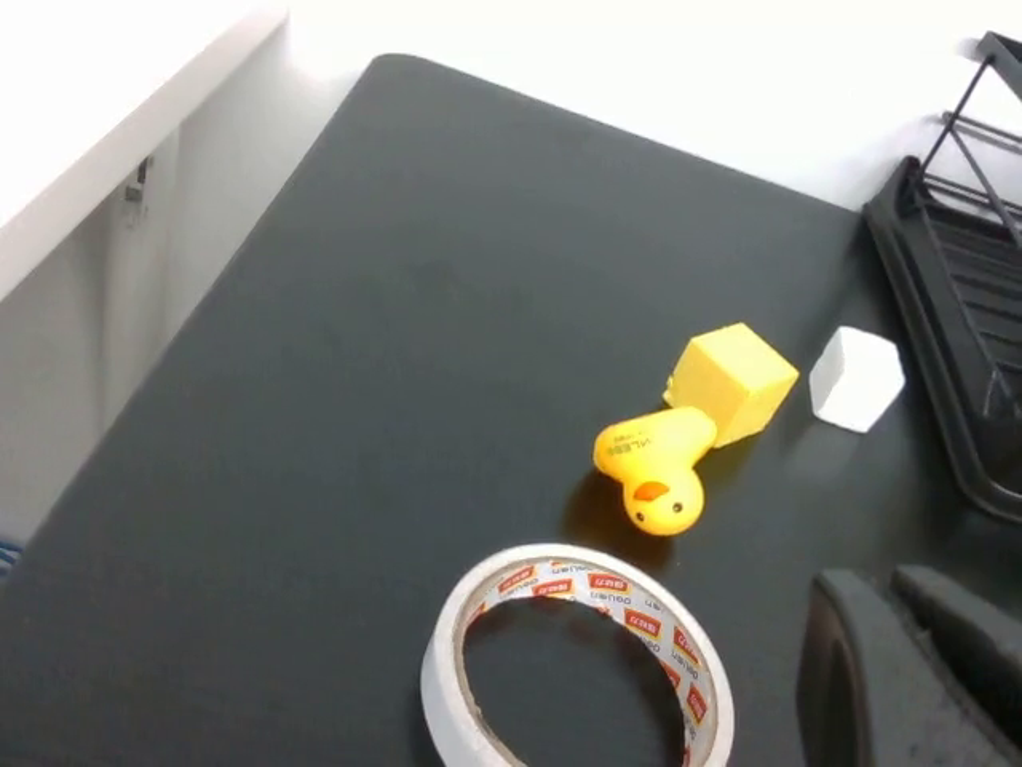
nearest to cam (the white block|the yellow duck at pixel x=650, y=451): the yellow duck
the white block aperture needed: 0.042 meters
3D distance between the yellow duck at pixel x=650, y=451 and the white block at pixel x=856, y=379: 0.146 meters
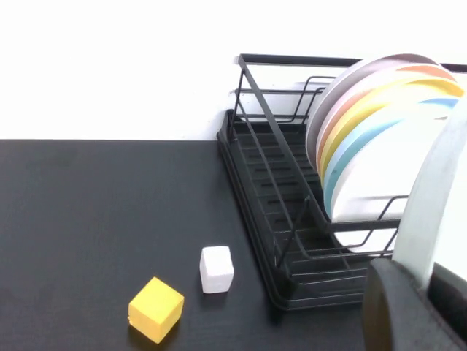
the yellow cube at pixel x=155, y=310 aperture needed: 0.047 meters
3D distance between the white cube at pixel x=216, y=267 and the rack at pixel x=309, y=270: 0.114 meters
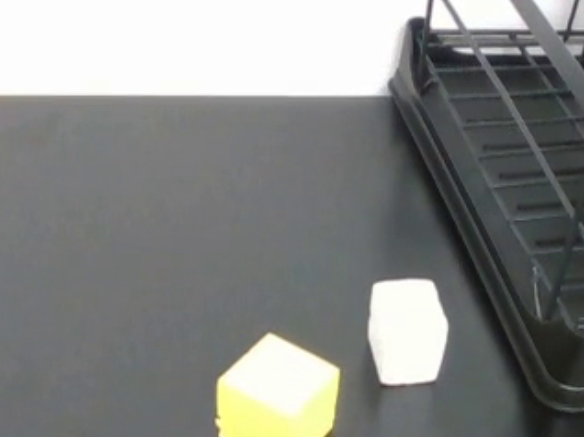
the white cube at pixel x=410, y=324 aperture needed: 0.036 meters
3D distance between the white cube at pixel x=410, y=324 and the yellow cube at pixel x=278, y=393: 0.080 meters
